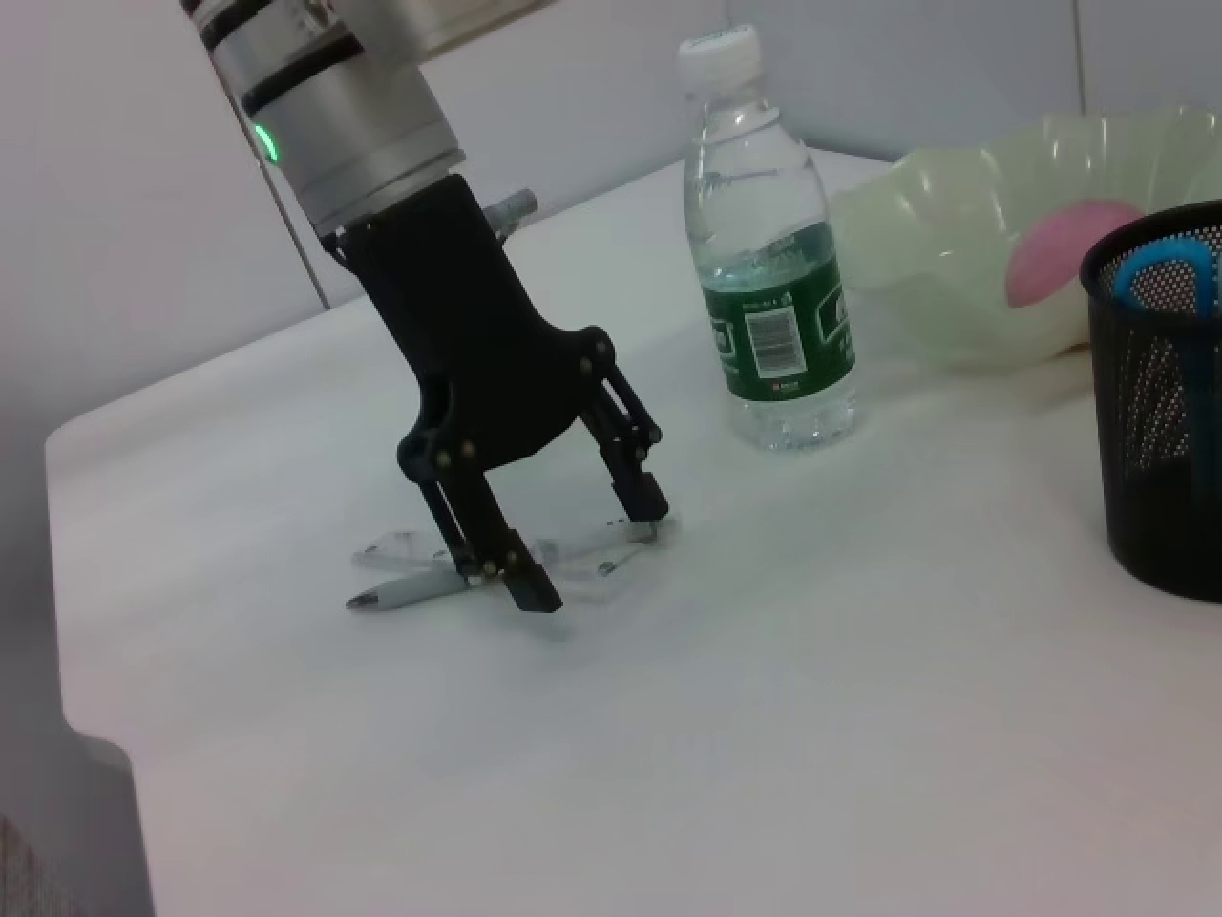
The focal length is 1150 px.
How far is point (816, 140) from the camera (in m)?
0.931
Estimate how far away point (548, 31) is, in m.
0.903
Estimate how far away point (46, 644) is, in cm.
88.5
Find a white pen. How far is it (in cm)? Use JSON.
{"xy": [434, 583], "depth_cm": 49.8}
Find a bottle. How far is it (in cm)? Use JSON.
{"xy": [753, 190], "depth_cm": 46.7}
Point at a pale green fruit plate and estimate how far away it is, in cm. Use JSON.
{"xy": [930, 234], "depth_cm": 63.7}
